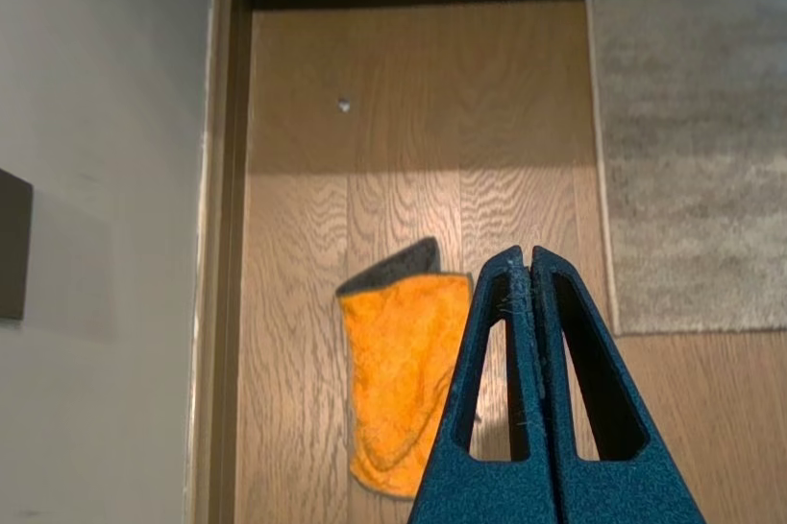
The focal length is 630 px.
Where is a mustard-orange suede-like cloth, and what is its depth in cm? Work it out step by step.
Pixel: (406, 318)
Edge pixels: (405, 278), (405, 496)
Size in the image = 496 − 278 = 218 px
Physical size ≈ 22.6 cm
Distance from the camera = focal length × physical size / size in the image = 630 × 22.6 / 218 = 65.3 cm
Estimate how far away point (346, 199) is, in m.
0.699
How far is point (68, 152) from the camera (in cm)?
42.0
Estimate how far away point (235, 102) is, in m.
0.695
